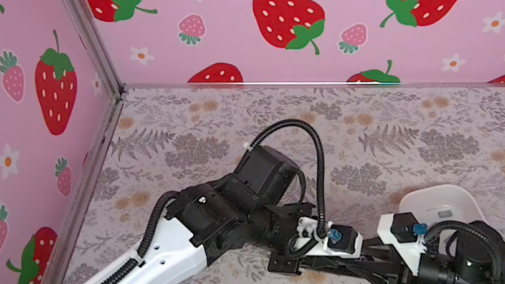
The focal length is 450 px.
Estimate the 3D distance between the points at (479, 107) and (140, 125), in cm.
88.0
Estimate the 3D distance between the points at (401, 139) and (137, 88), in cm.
71.6
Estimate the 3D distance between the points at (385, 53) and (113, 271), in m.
0.914
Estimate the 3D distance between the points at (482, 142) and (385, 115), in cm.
24.7
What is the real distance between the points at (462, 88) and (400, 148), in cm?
27.8
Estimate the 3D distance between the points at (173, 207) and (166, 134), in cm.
65.7
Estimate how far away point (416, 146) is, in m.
1.115
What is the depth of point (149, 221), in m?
0.490
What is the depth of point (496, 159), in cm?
108.8
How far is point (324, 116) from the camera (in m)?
1.177
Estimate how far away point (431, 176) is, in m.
1.061
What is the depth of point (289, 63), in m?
1.215
